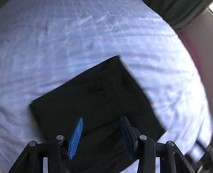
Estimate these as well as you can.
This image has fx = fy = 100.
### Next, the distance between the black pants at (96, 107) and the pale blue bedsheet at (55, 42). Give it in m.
0.252 meters

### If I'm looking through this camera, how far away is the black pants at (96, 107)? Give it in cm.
22.4 centimeters

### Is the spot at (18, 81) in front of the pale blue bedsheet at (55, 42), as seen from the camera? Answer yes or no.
yes

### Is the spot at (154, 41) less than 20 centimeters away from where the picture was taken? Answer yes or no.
no

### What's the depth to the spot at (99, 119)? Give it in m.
0.217 meters

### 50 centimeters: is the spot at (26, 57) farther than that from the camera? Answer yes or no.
no

